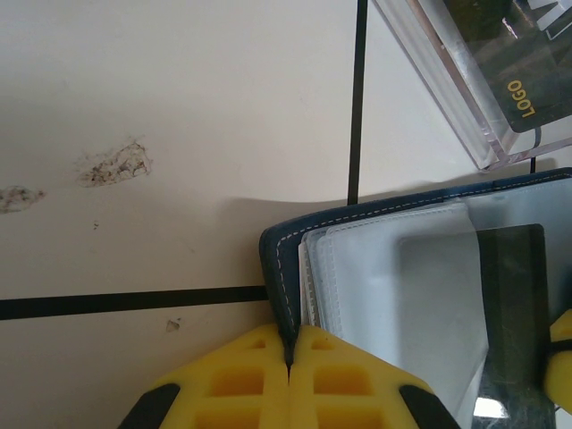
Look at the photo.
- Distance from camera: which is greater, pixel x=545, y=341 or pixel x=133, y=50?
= pixel x=545, y=341
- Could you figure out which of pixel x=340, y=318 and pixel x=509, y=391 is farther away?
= pixel x=509, y=391
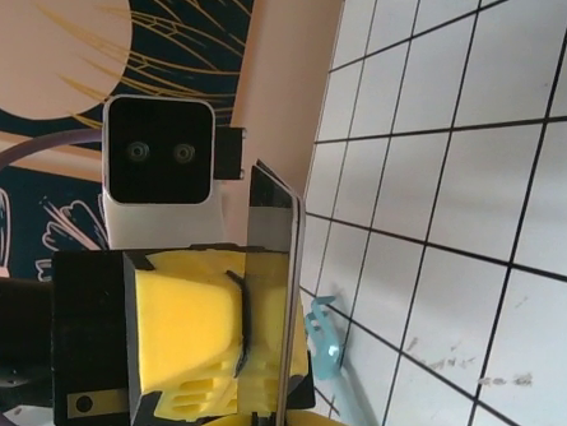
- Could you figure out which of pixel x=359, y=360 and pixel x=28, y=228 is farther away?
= pixel x=28, y=228
